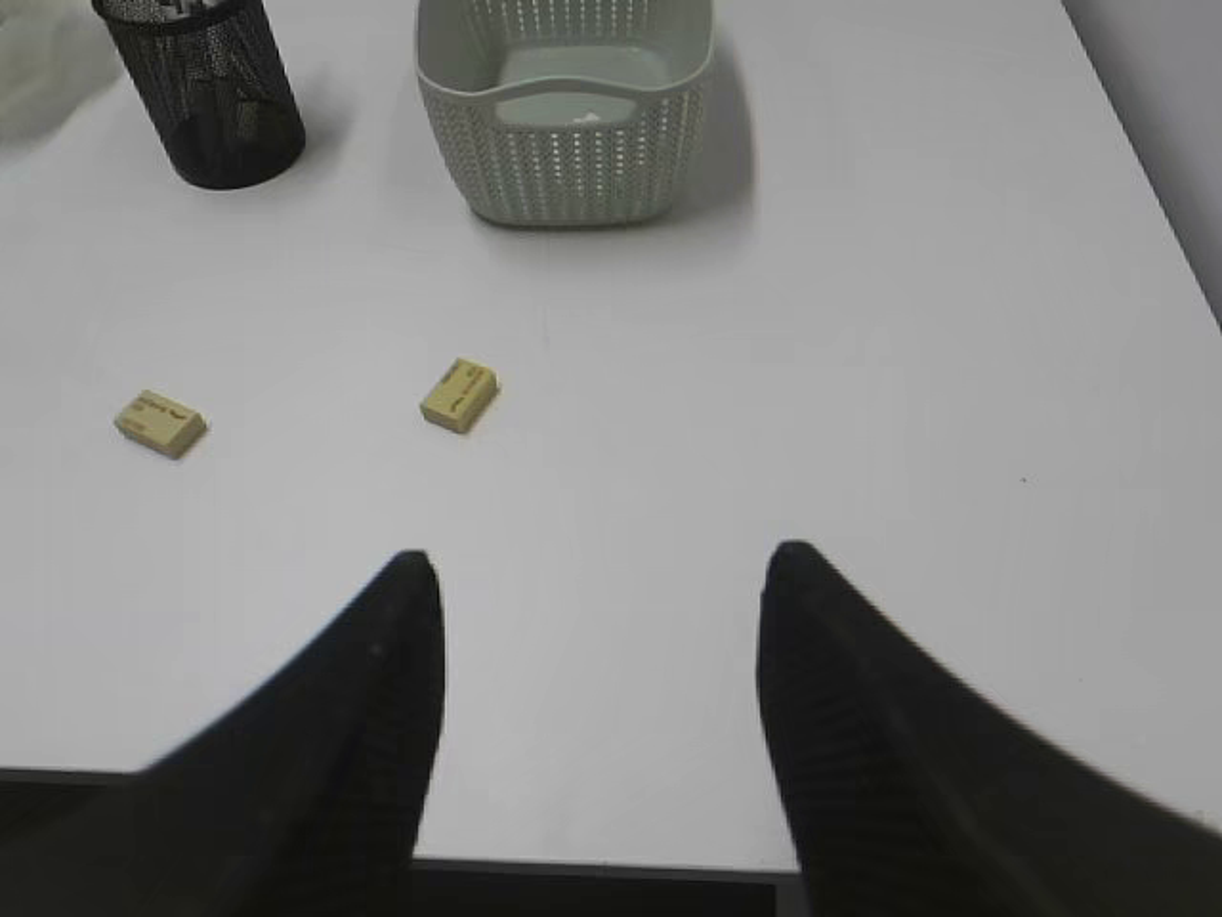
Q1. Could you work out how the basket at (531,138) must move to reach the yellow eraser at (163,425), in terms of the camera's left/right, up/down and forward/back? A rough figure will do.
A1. Left: 6 inches; down: 5 inches; back: 1 inch.

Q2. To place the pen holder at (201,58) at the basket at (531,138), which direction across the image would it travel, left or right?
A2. Right.

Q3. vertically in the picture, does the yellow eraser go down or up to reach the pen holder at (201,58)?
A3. Up.

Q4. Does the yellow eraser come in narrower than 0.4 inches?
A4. No.

